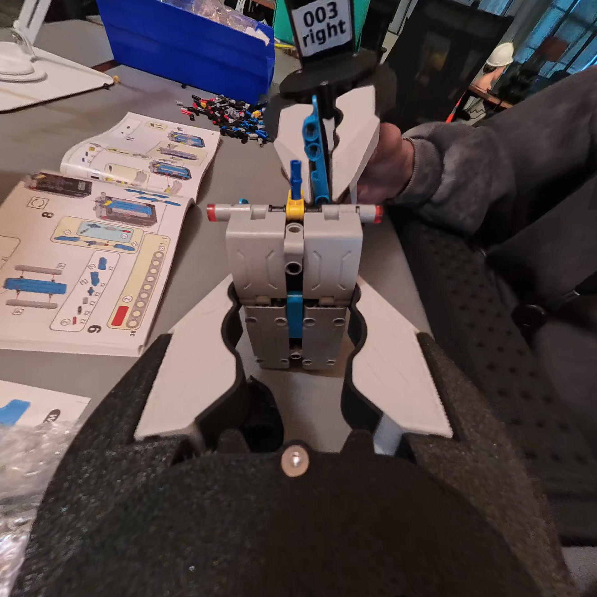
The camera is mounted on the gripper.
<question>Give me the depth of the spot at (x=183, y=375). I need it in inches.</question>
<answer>Roughly 2.9 inches.</answer>
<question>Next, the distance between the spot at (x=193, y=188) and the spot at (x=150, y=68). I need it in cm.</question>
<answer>Around 40.5 centimeters, point to point.</answer>
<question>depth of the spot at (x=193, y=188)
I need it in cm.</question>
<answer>Approximately 27.7 centimeters.</answer>
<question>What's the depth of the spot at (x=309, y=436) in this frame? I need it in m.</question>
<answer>Estimated at 0.164 meters.</answer>
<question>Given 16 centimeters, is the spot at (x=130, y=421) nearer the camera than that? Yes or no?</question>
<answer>Yes</answer>
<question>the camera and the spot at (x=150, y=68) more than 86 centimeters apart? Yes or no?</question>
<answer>No</answer>
